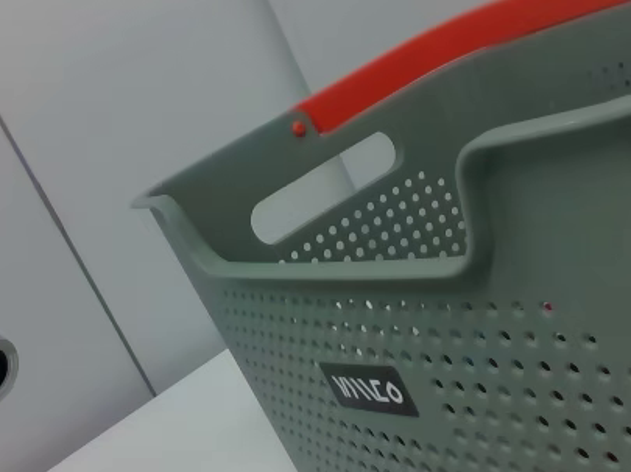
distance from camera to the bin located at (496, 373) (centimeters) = 30
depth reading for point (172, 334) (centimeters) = 88
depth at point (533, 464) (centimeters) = 32
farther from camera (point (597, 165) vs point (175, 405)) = point (175, 405)
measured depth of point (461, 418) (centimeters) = 33
